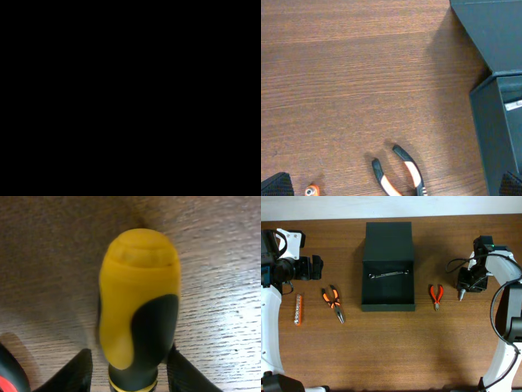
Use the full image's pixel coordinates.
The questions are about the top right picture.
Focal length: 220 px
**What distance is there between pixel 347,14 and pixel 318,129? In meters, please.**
Just about 0.202m.

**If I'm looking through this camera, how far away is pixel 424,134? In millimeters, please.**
It's 333mm away.

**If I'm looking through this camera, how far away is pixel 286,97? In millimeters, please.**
Estimated at 343mm.

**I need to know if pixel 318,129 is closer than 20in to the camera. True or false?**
true

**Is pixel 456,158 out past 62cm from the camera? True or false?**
false

